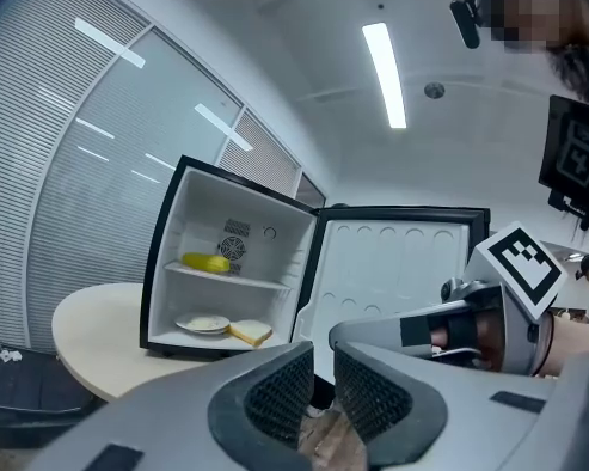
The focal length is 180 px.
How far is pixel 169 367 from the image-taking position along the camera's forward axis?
1.043ft

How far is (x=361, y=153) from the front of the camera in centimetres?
298.0

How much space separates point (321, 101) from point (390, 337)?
9.726 ft

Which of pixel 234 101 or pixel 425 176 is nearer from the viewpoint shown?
pixel 234 101

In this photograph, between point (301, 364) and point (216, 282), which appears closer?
point (301, 364)

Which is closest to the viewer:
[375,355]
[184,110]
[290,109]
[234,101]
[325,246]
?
[375,355]

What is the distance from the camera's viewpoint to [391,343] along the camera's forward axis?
3.20 inches

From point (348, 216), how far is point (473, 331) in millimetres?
391

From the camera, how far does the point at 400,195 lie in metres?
2.422

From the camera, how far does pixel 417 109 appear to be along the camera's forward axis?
186.5 centimetres

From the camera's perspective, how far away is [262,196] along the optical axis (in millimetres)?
473

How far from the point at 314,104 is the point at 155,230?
110.09 inches

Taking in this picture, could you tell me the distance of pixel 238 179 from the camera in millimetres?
444

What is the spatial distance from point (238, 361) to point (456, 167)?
320.3cm

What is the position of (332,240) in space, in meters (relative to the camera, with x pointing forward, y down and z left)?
(0.463, 0.014, -0.100)

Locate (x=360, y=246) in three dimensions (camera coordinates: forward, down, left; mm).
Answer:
(408, 26, -155)

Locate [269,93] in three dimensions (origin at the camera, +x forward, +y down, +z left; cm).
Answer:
(180.4, -160.8, 32.5)

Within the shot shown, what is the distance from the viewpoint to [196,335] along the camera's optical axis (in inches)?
16.12

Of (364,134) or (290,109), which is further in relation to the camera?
(364,134)

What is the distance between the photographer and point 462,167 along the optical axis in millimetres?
1888

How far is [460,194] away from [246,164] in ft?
9.041

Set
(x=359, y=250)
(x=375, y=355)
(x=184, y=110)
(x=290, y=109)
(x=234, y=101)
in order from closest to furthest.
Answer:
(x=375, y=355) → (x=359, y=250) → (x=184, y=110) → (x=234, y=101) → (x=290, y=109)

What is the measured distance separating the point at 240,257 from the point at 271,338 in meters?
0.295
